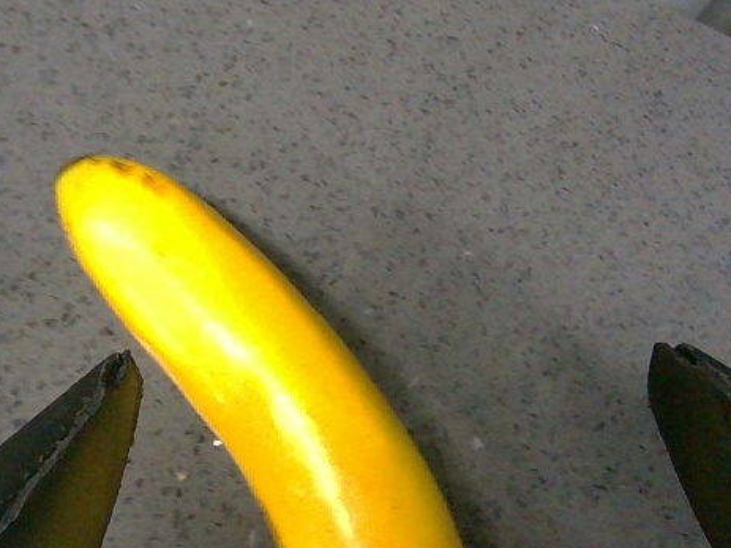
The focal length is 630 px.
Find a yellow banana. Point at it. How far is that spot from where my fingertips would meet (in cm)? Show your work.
Where the fingertips would meet: pixel (372, 363), depth: about 10.0 cm
Yellow banana: pixel (344, 487), depth: about 12.8 cm
Ahead = object depth - fingertip depth = 12.8 - 10.0 = 2.8 cm
Right of the fingertips: about -0.3 cm
Down from the fingertips: about 3.1 cm
Straight-line distance = sqrt(ahead^2 + right^2 + down^2) = sqrt(2.8^2 + (-0.3)^2 + 3.1^2) = 4.2 cm
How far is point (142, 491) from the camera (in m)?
0.159
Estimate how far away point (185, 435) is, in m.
0.165
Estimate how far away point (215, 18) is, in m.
0.224
